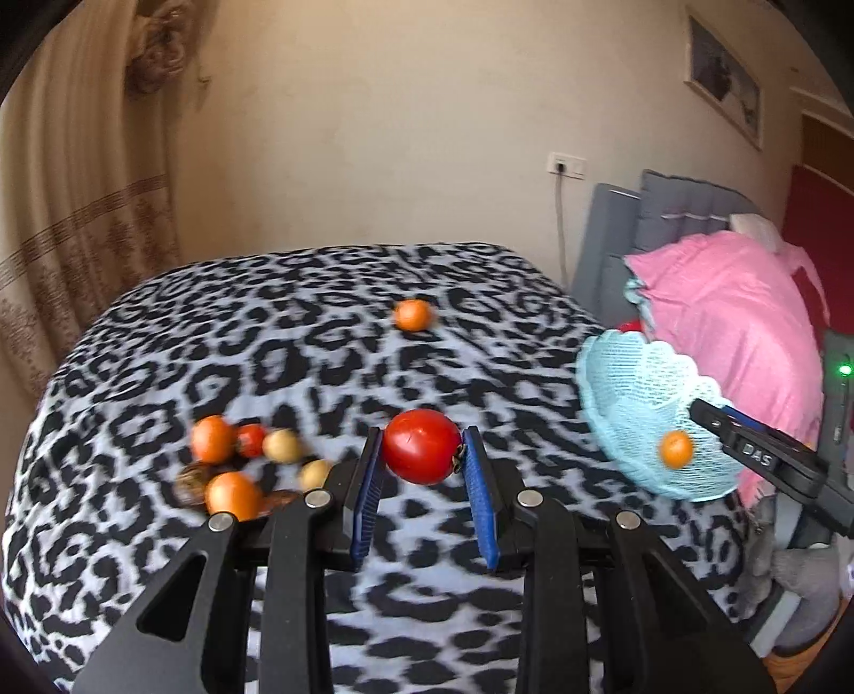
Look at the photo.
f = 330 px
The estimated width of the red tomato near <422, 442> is 1.0 inches.
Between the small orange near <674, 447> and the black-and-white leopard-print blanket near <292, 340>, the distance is 15.7 inches.
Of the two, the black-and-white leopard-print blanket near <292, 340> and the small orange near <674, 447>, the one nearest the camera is the small orange.
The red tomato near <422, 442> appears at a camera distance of 4.1 inches.
